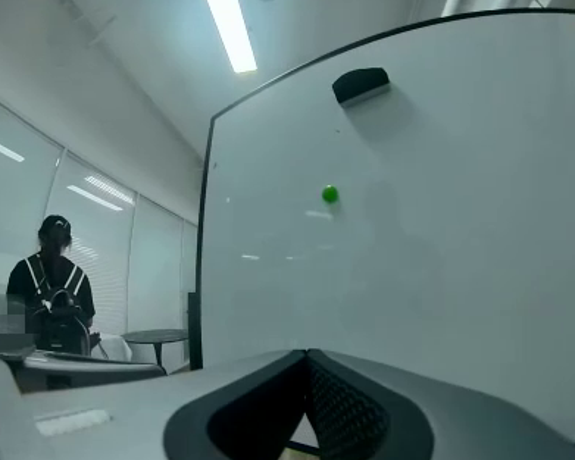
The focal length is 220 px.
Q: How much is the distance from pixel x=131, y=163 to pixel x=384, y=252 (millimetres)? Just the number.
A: 3139
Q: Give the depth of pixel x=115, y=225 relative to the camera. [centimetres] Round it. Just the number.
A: 229
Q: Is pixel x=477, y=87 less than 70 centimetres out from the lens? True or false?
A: true
